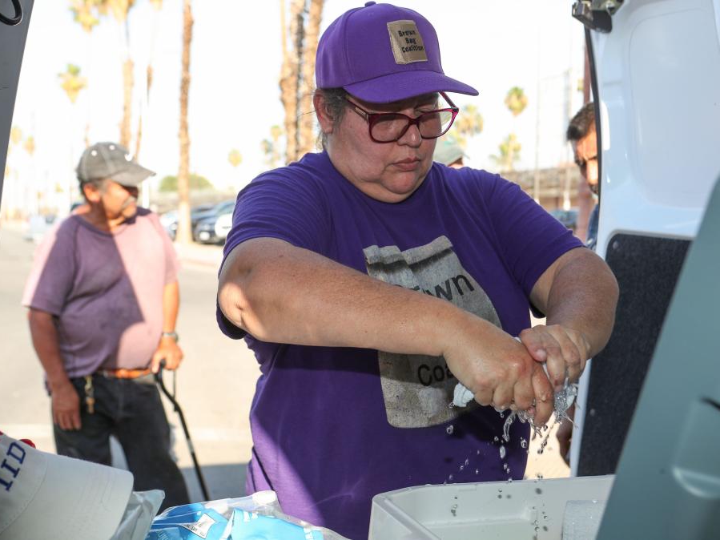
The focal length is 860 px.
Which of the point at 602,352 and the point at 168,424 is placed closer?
the point at 602,352

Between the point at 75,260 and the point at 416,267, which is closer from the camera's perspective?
the point at 416,267

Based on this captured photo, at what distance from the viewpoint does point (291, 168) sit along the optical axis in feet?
6.55

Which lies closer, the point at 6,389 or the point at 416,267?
the point at 416,267

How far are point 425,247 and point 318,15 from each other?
16.0 metres

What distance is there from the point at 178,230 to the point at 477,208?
28.2 meters

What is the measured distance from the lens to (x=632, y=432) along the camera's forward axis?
83cm

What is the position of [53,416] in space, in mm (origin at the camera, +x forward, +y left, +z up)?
(4143, 1484, -707)

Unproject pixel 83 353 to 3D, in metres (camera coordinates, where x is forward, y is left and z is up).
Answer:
(4.21, 1.36, -0.41)

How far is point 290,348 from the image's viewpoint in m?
1.89

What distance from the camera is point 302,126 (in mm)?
19382

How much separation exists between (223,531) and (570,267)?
41.9 inches

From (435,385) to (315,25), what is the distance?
53.4ft

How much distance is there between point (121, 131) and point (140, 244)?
31964 millimetres

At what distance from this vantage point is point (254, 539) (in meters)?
1.32

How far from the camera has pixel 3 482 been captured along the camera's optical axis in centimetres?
117

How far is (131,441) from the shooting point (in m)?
4.28

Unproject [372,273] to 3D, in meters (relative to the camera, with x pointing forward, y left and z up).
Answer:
(1.91, -0.03, -0.01)

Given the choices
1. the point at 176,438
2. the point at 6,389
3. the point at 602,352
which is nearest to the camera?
the point at 602,352

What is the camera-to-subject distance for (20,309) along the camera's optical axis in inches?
544

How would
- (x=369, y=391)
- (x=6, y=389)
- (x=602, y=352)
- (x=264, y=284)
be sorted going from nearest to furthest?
(x=264, y=284) → (x=369, y=391) → (x=602, y=352) → (x=6, y=389)

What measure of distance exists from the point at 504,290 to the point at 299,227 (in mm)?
602

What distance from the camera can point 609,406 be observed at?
8.53ft
